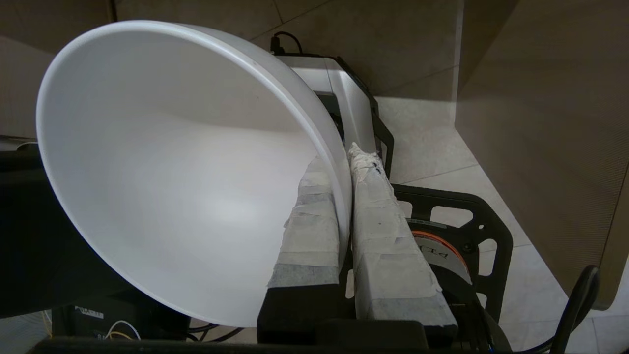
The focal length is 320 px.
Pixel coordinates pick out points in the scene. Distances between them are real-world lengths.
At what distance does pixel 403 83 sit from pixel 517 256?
71.2 cm

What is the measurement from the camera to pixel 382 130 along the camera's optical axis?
2.875 feet

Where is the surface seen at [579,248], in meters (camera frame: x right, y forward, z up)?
(0.213, 0.253, -0.055)

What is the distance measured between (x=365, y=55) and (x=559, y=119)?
2.594ft

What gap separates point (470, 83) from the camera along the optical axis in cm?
75.5

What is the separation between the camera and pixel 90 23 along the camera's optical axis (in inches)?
43.68

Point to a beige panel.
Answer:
(540, 148)

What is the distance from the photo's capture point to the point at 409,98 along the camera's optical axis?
40.04 inches

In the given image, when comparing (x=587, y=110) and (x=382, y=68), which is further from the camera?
(x=382, y=68)

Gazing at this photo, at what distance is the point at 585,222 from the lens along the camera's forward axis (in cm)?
24.8

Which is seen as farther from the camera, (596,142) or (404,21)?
(404,21)

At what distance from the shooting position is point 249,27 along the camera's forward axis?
1064 mm

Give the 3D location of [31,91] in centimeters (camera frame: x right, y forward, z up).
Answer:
(-90.1, 99.2, 28.1)

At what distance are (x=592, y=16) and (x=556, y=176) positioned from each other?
136mm

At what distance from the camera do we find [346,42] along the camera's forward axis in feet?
3.305

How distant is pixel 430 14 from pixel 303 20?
15.23 inches

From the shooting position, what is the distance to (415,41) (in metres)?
0.954

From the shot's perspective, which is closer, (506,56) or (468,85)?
(506,56)

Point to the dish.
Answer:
(171,171)
